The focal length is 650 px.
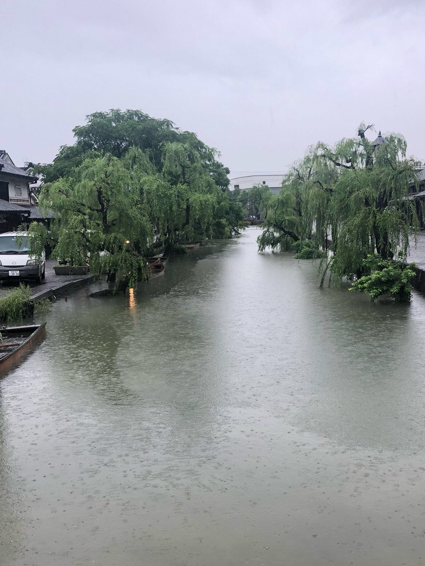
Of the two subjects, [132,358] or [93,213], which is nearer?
[132,358]

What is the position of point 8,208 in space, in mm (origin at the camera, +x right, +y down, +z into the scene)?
(-9031, -3260, 29064)

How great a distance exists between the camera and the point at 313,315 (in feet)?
42.5

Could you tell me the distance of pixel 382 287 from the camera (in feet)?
47.0

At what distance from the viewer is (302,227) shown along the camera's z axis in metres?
31.0

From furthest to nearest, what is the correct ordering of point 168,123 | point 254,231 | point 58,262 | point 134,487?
point 254,231, point 168,123, point 58,262, point 134,487

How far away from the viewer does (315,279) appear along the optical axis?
19803 mm

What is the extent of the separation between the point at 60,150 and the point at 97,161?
76.3 feet

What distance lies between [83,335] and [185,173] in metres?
23.3

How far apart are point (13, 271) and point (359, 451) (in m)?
14.8

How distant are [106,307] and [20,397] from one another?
24.8ft

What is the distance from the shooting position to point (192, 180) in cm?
3345

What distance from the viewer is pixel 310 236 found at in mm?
28775

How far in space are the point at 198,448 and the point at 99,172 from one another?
13119 mm

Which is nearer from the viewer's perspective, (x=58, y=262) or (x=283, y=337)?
(x=283, y=337)

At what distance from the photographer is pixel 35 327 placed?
1116 cm

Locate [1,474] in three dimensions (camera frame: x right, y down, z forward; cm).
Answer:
(-172, 156, 520)

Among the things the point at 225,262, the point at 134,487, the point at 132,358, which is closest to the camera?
the point at 134,487

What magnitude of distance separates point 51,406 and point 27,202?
2925cm

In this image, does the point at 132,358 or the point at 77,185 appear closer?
the point at 132,358

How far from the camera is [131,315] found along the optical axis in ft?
44.6

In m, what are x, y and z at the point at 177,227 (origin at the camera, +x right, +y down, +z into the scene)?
(-1.69, -2.67, 31.77)

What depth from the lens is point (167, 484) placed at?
485cm
